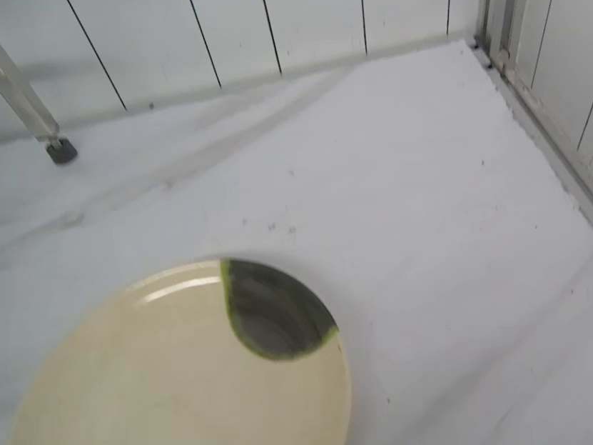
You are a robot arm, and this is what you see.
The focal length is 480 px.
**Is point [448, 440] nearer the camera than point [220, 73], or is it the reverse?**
Point [448, 440].

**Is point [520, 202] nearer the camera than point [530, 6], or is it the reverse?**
Point [520, 202].

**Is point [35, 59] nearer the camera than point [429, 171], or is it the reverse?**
Point [429, 171].

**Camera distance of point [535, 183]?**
400 millimetres.

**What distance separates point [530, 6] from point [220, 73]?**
328 millimetres.

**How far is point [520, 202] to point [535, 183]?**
30 millimetres.

